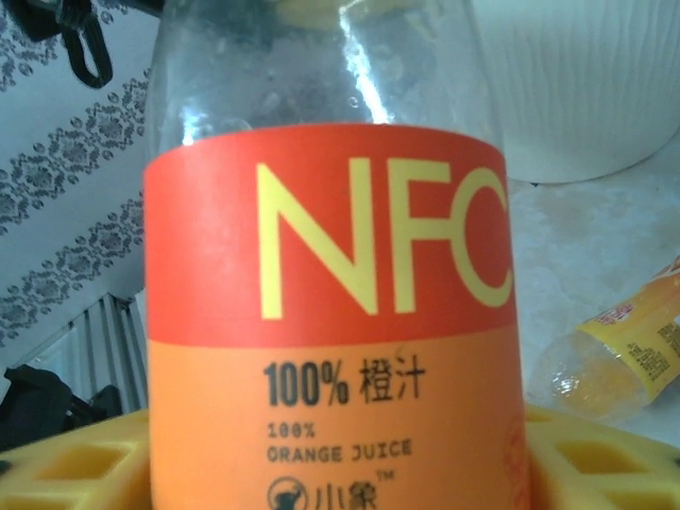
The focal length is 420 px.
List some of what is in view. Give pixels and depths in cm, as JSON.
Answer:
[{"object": "orange-juice bottle", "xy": [329, 298], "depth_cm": 5.3}]

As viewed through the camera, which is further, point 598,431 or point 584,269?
point 584,269

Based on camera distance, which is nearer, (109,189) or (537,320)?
(537,320)

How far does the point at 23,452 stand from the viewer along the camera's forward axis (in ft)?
0.220

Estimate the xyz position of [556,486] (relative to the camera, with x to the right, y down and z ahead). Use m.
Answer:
(0.033, 0.034, 0.063)

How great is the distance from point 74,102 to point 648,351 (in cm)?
68.0

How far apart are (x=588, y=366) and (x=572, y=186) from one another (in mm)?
242

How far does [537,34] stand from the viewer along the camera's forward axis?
0.333 meters

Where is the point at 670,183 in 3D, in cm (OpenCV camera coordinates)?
(31.6, -7.3, 39.5)

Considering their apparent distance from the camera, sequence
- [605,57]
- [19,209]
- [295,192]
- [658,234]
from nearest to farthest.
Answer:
[295,192]
[605,57]
[658,234]
[19,209]

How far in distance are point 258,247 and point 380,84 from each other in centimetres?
3.4

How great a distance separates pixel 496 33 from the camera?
349 millimetres

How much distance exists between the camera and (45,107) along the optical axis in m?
0.540

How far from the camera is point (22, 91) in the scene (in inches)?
20.47

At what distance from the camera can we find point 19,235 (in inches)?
23.29

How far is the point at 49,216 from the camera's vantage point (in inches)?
23.65

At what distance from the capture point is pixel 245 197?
0.180ft

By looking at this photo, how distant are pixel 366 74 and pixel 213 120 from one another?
0.083 ft
